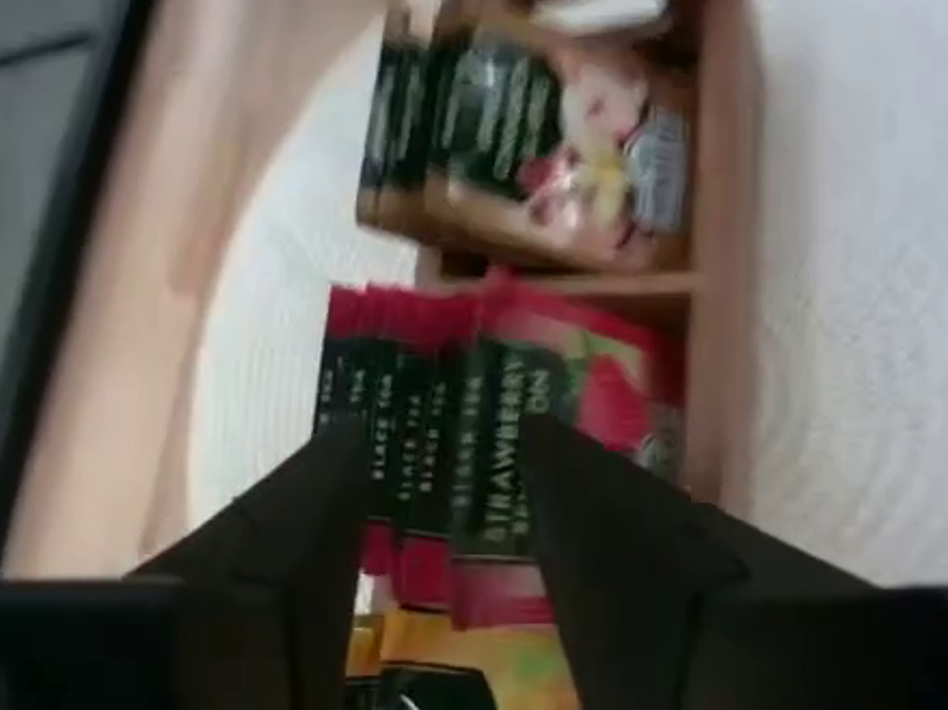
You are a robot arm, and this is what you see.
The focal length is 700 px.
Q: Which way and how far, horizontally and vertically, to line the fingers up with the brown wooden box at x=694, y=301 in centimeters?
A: 5.8 centimeters right; 0.8 centimeters up
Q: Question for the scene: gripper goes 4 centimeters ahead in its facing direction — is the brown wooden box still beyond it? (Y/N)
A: Y
